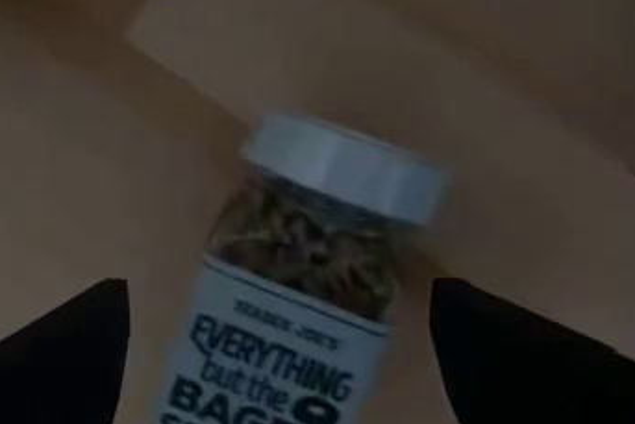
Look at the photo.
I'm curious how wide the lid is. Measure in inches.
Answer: 0.5 inches
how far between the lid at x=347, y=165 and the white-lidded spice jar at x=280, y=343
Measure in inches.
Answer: 1.6 inches
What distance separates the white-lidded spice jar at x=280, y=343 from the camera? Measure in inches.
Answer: 4.9 inches
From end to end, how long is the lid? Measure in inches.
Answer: 1.6 inches
